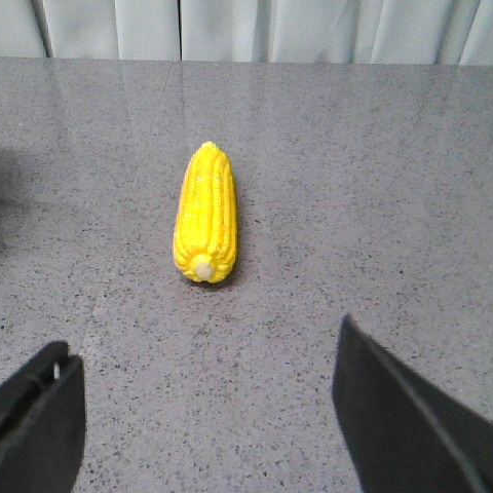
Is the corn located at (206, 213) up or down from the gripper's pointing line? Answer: Down.
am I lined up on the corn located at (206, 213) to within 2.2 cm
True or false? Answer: False.
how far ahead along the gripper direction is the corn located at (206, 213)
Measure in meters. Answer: 0.274 m.
